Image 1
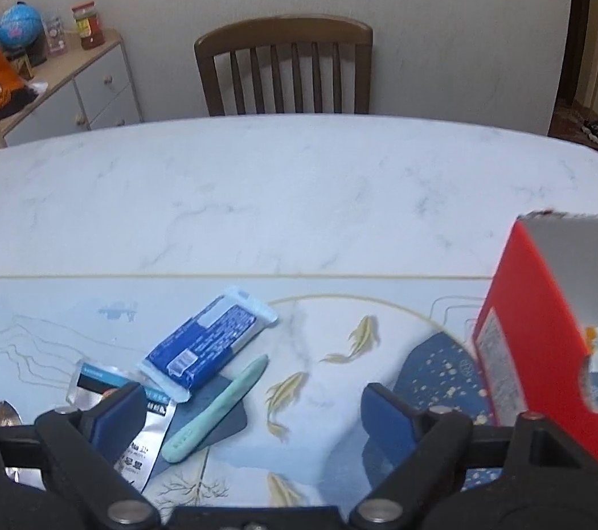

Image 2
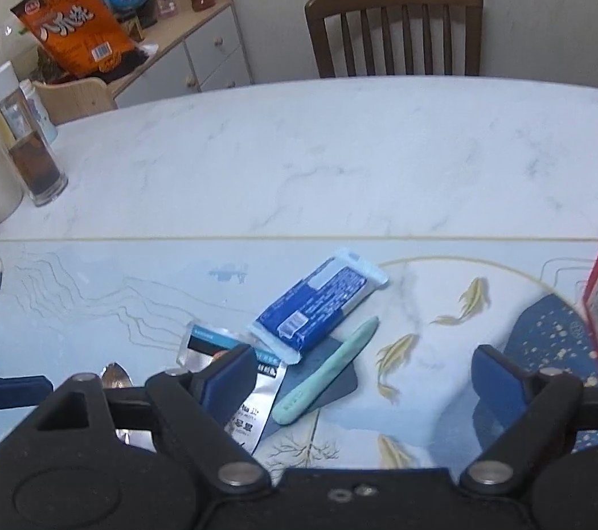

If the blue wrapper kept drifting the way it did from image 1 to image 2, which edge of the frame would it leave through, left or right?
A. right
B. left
A
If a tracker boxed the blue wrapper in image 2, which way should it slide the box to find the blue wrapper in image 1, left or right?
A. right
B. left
B
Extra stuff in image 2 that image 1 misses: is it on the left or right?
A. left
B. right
A
